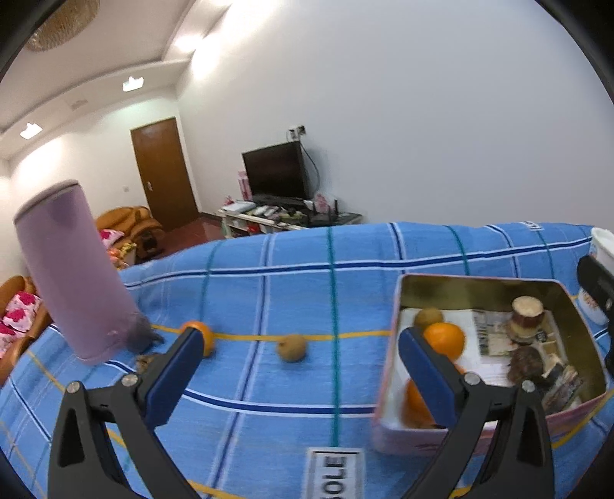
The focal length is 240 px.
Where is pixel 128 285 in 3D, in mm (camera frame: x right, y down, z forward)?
(-313, 41, 343)

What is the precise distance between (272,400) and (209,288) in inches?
6.47

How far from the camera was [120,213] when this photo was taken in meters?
2.851

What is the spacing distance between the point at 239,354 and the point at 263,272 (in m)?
0.101

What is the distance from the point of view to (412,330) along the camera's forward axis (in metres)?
0.098

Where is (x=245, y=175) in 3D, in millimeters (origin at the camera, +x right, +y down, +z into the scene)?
(-564, -892, 2246)

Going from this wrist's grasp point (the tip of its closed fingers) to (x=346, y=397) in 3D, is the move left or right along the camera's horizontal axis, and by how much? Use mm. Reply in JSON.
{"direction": "right", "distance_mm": 36}

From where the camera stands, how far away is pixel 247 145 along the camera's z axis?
7.127ft

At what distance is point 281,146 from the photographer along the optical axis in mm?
1601

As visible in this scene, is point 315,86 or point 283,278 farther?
point 315,86

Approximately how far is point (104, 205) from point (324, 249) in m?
4.391

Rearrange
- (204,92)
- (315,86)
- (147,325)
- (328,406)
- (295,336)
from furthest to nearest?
(204,92), (315,86), (147,325), (295,336), (328,406)

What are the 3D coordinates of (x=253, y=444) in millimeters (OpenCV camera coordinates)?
(-34, 131, 130)

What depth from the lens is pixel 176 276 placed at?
0.299 m

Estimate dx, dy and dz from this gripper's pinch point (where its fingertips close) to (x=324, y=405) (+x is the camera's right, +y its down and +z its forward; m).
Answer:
(0.019, 0.074, 0.025)

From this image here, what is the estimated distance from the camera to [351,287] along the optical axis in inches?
9.72

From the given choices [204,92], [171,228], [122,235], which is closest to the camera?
[204,92]

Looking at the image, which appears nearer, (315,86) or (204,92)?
(315,86)

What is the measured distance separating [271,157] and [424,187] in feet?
3.887

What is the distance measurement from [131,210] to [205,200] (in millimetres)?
1328

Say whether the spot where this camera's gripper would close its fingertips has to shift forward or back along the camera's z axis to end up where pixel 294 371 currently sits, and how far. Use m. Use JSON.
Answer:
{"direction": "forward", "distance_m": 0.060}

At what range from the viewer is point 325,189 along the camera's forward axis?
1671 millimetres

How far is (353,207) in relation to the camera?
5.112ft

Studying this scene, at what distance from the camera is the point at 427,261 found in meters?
0.234

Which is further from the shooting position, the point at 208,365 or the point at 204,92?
the point at 204,92

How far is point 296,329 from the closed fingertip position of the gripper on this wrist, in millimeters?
107

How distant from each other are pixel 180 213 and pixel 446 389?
4.616 m
